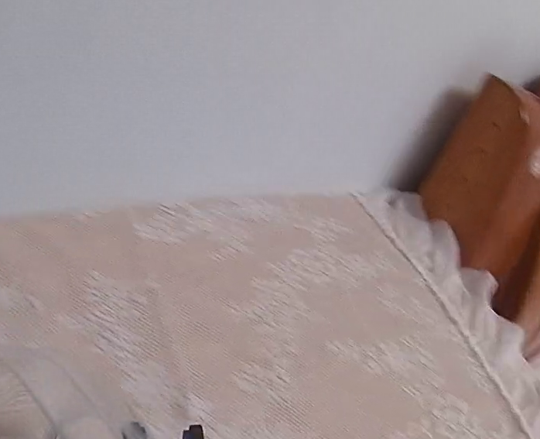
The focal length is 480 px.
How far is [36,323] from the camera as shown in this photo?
9.71 inches

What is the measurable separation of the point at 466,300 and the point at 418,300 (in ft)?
0.193

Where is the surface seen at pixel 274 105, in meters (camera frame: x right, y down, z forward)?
(0.006, -0.093, 0.384)

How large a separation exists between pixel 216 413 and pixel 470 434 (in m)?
0.200

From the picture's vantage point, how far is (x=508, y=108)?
421 millimetres

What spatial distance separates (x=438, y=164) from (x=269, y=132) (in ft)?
0.677

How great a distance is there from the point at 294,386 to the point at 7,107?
0.253 m

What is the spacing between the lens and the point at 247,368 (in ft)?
0.922

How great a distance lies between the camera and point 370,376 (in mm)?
315

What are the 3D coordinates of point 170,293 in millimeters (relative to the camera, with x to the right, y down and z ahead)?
(-65, 48, 304)

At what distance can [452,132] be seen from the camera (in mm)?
530

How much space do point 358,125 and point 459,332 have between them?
20.9 cm

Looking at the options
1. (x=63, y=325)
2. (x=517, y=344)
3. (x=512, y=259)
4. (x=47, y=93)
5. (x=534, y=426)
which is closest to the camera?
(x=63, y=325)

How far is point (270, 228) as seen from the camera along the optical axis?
0.402 m

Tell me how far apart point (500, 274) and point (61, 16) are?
52.2cm

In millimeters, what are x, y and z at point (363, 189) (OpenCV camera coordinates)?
(103, -35, 517)

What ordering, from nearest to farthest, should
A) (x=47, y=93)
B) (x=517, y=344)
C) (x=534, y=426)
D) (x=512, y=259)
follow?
(x=47, y=93), (x=534, y=426), (x=517, y=344), (x=512, y=259)

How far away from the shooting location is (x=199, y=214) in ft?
1.248

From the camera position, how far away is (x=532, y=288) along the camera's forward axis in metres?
0.549

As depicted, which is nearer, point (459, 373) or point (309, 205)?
point (459, 373)

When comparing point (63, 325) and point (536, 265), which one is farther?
point (536, 265)

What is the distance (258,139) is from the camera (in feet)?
1.312

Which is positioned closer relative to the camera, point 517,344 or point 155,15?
point 155,15
